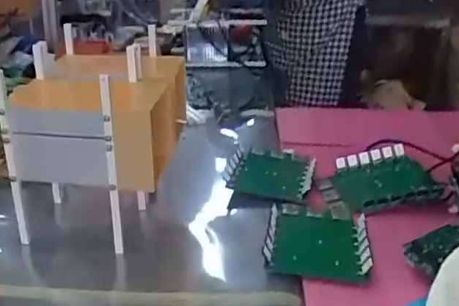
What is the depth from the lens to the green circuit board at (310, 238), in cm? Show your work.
Edge pixels: (262, 247), (373, 263)
True span across the line of sight ≈ 17.3 cm
Span in the image = √((373 − 262)² + (263 − 247)²) = 112 px
Focal length ≈ 570 px
Depth = focal length × true span ÷ span in the image = 570 × 17.3 ÷ 112 = 88.0 cm
